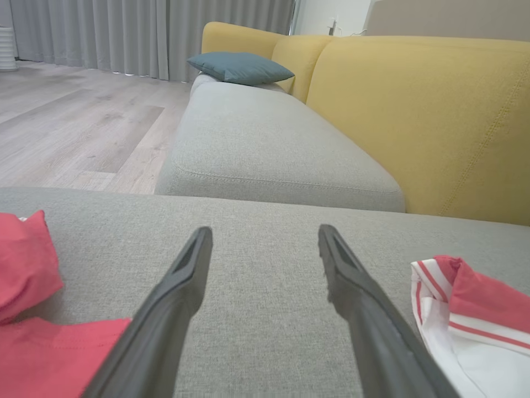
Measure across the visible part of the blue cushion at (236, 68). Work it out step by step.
Physical span ≈ 56.1 cm
Edges: (194, 67), (288, 70)
Span in pixels = √((288 - 194)² + (70 - 67)²) = 94 px
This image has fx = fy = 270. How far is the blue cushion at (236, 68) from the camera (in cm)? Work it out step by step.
Depth = focal length × physical span / span in pixels = 270 × 56.1 / 94 = 161.1 cm
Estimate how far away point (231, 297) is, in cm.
21.9
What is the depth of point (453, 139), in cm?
56.3
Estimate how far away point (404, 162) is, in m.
0.694
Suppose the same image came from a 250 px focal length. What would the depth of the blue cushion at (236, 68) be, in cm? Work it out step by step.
Depth = focal length × physical span / span in pixels = 250 × 56.1 / 94 = 149.2 cm
